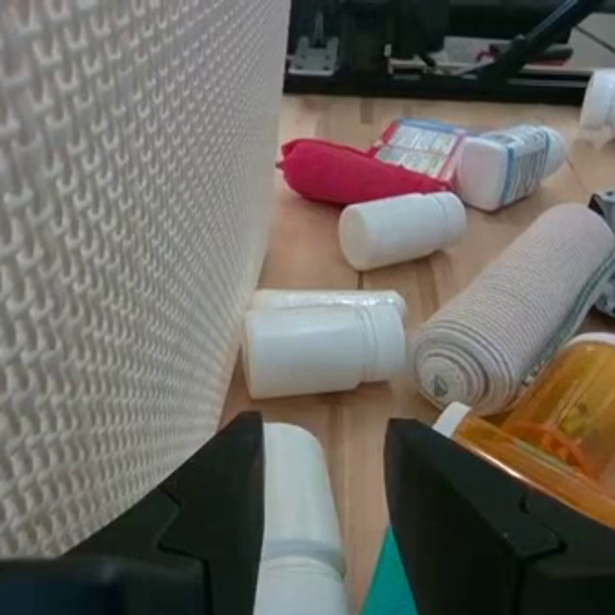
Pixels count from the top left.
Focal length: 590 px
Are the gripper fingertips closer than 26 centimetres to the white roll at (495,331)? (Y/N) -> Y.
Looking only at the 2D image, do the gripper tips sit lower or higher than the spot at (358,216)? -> Lower.
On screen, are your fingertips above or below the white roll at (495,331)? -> Below.
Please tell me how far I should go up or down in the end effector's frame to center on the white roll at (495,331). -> 2.5 centimetres down.
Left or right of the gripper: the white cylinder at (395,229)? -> Right.
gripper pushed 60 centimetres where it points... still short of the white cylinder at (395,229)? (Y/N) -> N.
